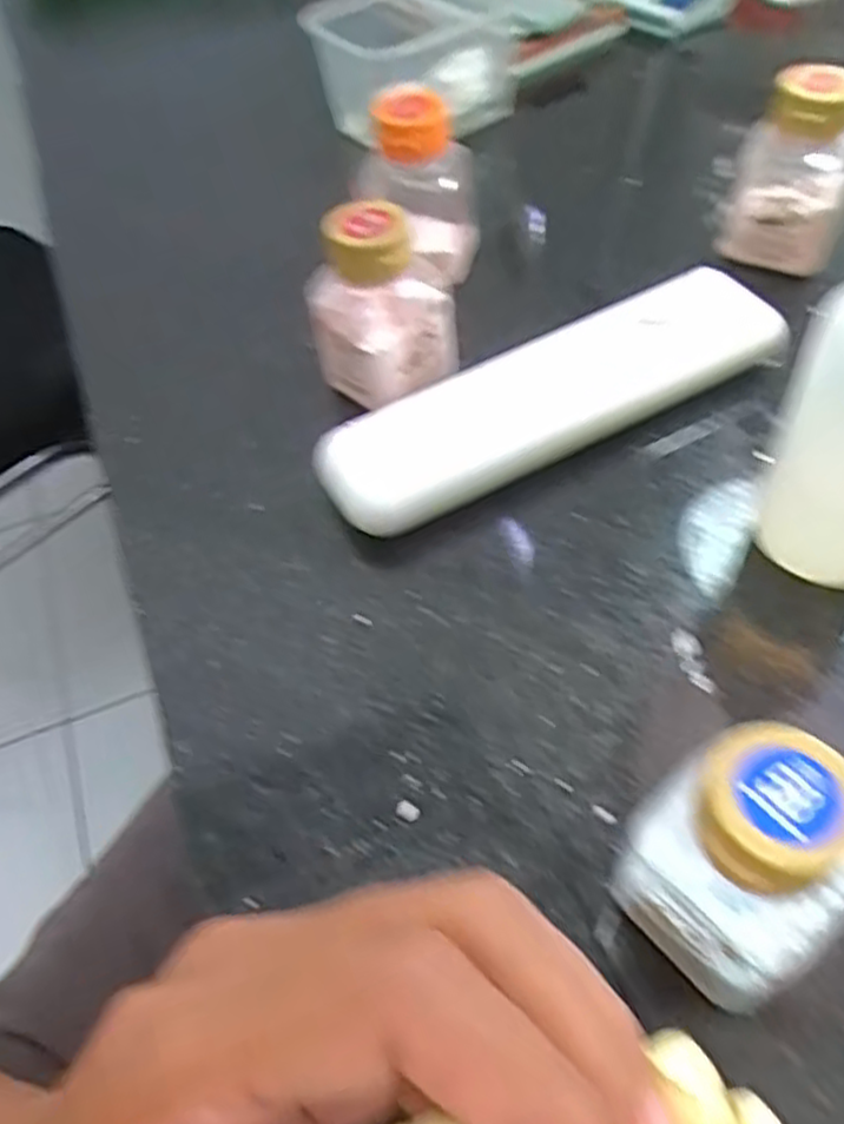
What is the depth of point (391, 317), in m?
0.292
